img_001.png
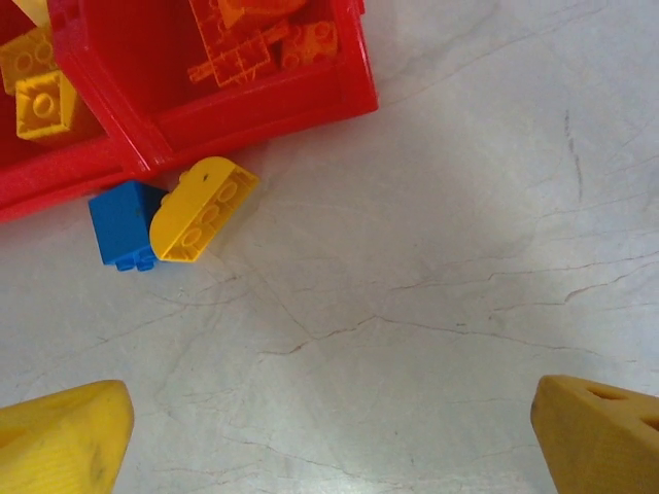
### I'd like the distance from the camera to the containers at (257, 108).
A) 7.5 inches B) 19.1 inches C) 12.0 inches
A)

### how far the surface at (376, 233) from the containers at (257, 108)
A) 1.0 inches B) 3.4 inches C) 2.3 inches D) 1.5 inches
B)

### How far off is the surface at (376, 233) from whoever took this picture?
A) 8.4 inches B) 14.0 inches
A)

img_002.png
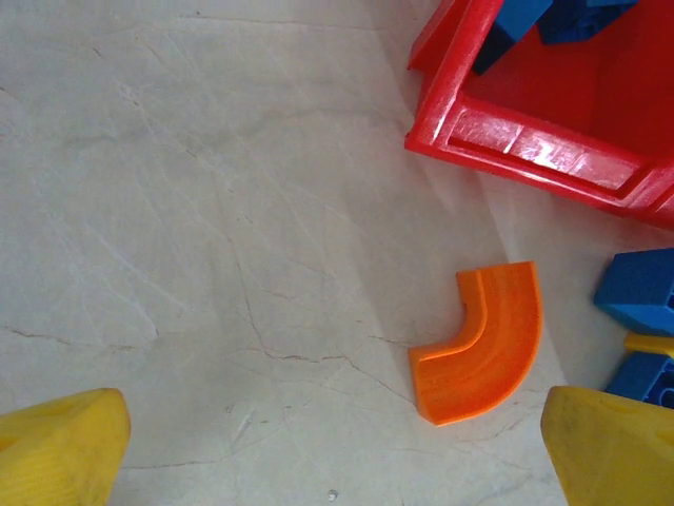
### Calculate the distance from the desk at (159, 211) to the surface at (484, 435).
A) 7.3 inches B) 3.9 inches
A)

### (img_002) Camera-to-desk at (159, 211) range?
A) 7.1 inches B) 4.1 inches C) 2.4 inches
A)

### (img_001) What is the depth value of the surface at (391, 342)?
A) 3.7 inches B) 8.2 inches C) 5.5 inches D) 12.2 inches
B)

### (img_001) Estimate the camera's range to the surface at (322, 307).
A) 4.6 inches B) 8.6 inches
B)

